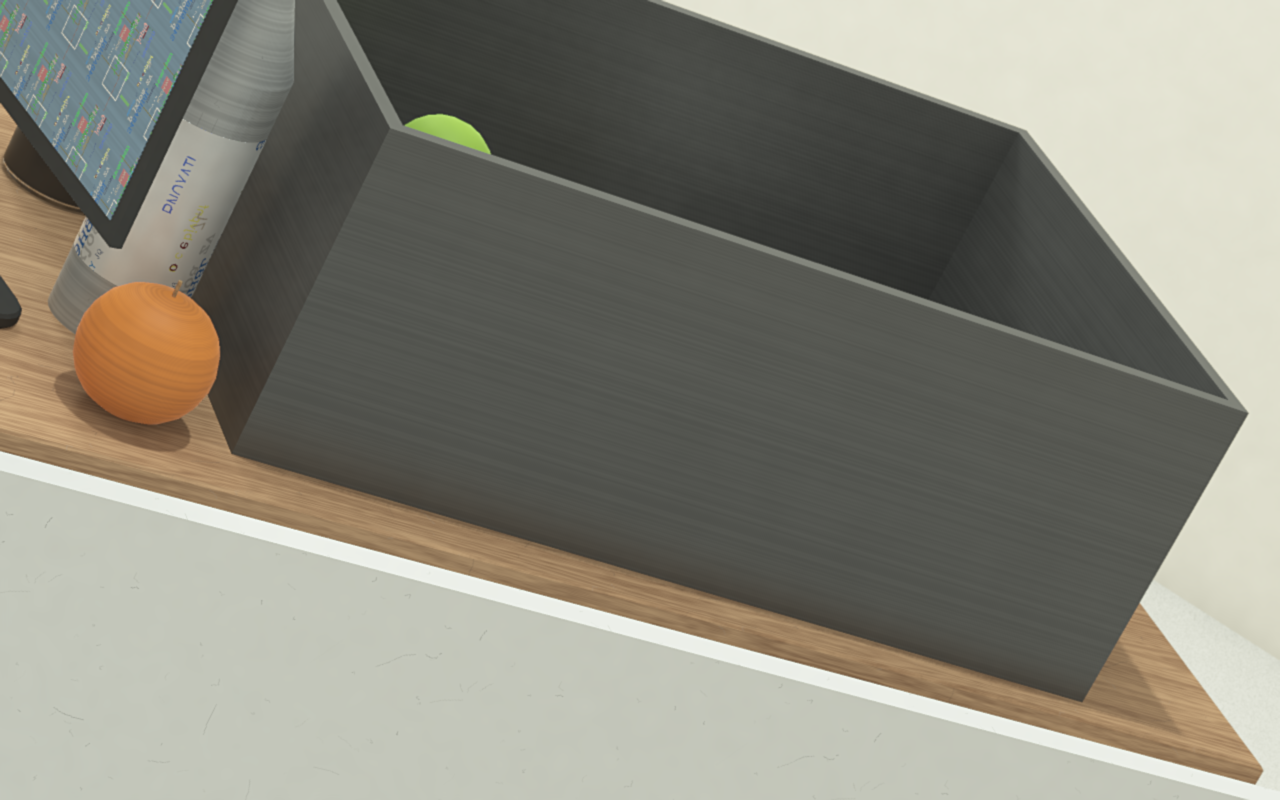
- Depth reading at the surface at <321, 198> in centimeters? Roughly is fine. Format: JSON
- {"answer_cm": 264}
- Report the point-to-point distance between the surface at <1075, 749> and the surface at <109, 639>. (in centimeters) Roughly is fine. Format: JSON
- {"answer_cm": 56}
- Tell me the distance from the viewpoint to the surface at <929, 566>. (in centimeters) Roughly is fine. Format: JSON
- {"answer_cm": 283}
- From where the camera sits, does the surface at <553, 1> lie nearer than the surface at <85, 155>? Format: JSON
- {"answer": false}
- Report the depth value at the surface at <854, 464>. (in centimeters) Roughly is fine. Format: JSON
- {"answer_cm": 278}
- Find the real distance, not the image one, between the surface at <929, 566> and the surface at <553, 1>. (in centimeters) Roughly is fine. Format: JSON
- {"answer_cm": 47}
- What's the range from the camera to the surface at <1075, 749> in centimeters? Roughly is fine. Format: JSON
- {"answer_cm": 251}
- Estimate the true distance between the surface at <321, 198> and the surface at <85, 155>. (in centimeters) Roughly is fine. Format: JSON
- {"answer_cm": 20}
